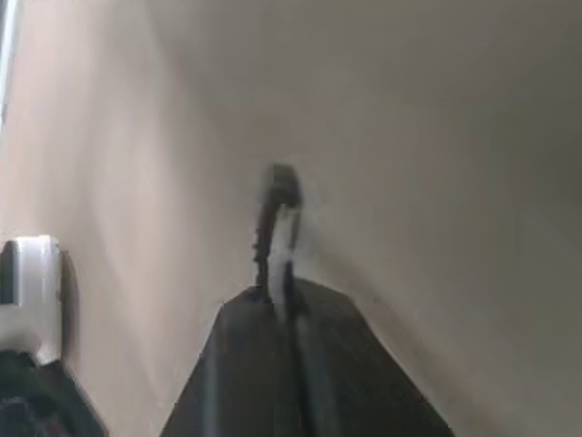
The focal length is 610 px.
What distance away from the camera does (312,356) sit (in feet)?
0.23

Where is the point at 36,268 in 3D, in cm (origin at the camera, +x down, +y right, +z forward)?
(2.8, -14.8, 34.3)

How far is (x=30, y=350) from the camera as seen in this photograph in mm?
170

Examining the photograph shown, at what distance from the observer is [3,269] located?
338 mm

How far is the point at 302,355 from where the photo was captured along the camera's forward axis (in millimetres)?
72

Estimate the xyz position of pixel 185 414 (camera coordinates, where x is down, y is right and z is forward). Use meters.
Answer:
(0.021, -0.011, 0.065)

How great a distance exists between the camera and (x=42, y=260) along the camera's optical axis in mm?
347

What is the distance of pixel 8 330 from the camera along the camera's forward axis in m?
0.16

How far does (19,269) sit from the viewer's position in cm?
33.7

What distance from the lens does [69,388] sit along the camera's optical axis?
0.543 feet

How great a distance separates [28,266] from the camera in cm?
34.1
